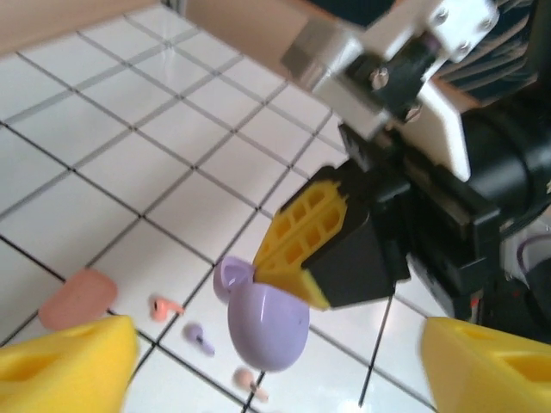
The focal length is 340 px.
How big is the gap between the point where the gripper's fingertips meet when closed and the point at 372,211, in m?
0.073

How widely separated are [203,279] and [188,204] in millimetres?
98

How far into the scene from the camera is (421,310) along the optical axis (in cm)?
42.6

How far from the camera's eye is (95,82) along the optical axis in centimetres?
48.1

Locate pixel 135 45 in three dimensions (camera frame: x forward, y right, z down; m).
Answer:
(0.558, -0.228, -0.270)

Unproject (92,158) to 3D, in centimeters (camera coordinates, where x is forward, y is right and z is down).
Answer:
(40.7, -21.8, -6.0)

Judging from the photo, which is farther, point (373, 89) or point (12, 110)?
point (12, 110)

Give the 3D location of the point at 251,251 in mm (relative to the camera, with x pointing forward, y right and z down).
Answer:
(400, -26, 51)

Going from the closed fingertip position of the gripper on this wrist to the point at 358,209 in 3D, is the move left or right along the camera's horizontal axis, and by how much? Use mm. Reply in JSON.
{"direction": "right", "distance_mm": 35}

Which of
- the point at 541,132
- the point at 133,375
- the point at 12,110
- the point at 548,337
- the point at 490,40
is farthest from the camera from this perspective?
the point at 490,40

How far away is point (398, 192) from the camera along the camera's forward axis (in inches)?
5.60

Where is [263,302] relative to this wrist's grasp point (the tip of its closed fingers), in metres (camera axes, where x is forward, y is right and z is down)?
(0.045, -0.005, 0.004)

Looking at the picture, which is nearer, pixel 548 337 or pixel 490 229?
pixel 490 229

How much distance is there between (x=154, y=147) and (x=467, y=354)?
0.437m

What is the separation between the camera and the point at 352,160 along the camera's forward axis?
0.580 feet

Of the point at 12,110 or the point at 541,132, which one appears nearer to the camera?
the point at 541,132

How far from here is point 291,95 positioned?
24.12 inches

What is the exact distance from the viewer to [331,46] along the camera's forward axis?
0.113 m

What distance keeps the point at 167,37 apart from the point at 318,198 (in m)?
0.559

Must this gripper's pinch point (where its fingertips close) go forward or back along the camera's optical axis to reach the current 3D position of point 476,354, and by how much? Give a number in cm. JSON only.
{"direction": "back", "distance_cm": 2.2}

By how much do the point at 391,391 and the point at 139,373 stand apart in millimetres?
252

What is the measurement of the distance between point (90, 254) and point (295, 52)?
303mm

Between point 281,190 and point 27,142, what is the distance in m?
0.310

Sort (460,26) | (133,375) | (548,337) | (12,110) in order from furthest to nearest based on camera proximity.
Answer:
(12,110), (548,337), (133,375), (460,26)

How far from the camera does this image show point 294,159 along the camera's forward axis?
516 millimetres

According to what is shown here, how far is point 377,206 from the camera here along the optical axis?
0.473 feet

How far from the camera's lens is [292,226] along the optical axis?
17.4 centimetres
